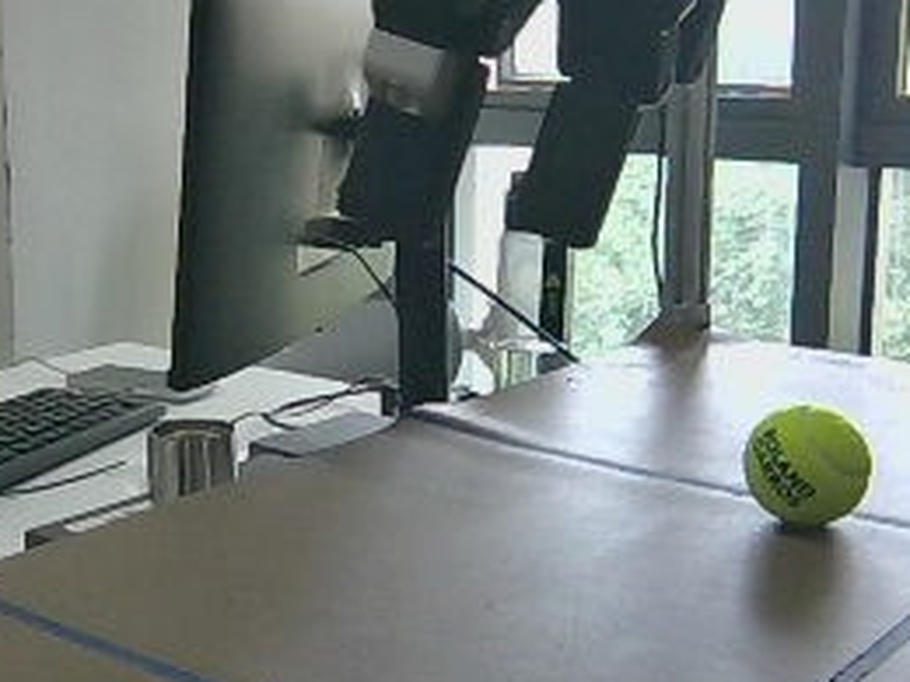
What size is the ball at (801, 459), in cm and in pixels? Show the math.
Real span ~ 6.6 cm
Edges: (762, 420), (851, 509)
Apparent span = sqrt((851 - 762)**2 + (509 - 420)**2) = 126 px
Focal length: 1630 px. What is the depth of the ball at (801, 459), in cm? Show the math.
Distance from the camera = focal length * real span / apparent span = 1630 * 6.6 / 126 = 85.4 cm
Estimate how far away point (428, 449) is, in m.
1.073
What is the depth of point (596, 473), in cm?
100.6
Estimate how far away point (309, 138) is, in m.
1.223
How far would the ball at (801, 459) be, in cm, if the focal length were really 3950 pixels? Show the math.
Distance from the camera = focal length * real span / apparent span = 3950 * 6.6 / 126 = 206.9 cm
